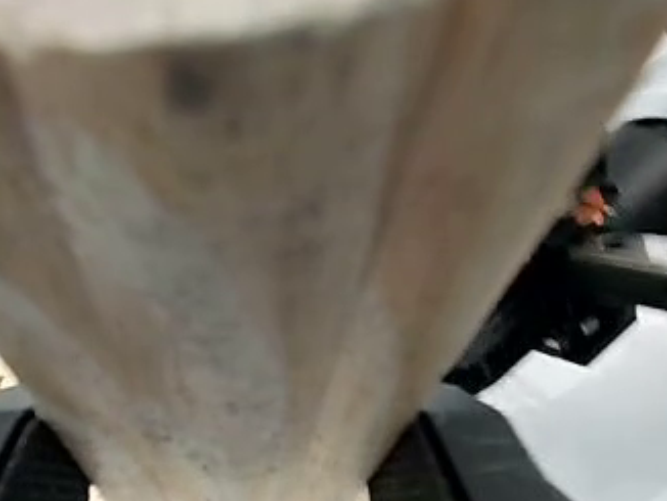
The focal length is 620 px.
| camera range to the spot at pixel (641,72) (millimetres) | 48 |
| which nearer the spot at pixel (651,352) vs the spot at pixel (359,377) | spot at pixel (359,377) |
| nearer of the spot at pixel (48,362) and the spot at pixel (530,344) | spot at pixel (48,362) |
